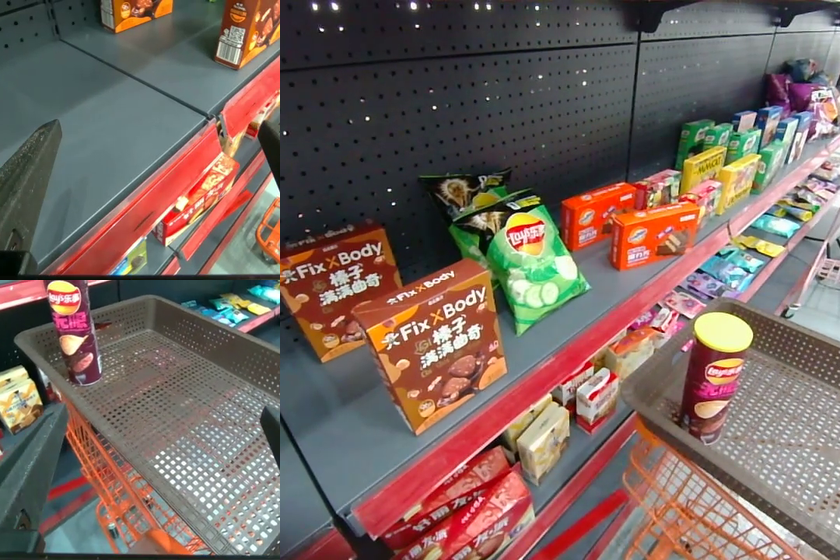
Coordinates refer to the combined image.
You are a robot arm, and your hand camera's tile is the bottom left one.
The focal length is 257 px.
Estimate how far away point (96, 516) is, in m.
1.054
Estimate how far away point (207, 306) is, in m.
1.278
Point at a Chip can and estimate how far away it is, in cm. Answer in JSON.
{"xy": [74, 334], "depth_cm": 40.1}
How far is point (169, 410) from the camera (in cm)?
44.5
